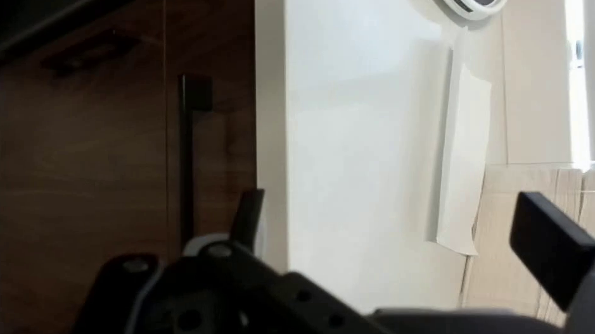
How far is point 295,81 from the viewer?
1.433ft

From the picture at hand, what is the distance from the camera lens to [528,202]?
15.0cm

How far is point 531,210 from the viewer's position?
148mm

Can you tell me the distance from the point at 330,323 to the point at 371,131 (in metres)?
0.450

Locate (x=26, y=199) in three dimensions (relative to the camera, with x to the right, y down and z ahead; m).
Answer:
(-0.489, 0.059, 0.844)

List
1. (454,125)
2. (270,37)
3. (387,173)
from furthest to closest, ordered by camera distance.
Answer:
(454,125) > (387,173) > (270,37)

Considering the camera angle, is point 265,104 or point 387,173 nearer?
point 265,104

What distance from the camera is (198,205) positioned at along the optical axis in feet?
1.662

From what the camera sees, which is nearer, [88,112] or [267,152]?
[267,152]

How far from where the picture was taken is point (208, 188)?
50.0 centimetres

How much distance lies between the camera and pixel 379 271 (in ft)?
1.724

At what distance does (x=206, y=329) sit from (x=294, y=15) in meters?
0.370

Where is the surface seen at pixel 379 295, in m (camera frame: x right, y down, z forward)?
(0.092, 0.145, 0.524)

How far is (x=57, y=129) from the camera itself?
0.751 metres

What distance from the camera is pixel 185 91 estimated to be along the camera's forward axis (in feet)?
1.625

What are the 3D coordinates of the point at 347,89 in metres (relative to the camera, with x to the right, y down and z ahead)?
(0.053, -0.083, 0.493)

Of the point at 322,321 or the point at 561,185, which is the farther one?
the point at 561,185

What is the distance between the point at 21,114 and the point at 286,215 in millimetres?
662

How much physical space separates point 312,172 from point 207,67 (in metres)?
0.165

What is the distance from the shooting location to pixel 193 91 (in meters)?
0.496

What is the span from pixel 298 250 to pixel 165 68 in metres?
0.273

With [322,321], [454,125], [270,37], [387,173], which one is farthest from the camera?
[454,125]

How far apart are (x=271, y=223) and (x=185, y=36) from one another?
238 millimetres
